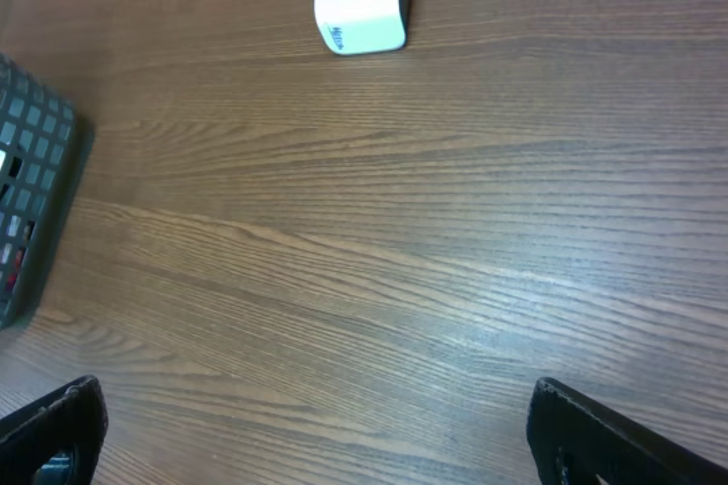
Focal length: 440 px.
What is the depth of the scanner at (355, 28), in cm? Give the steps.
Real size ≈ 9.3 cm
Edges: (317, 28), (407, 28)
Size in the image = 407 - 317 = 90 px
Depth = focal length · real size / size in the image = 440 · 9.3 / 90 = 45.5 cm
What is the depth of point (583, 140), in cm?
36.9
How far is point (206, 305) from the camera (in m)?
0.496
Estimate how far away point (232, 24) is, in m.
0.584
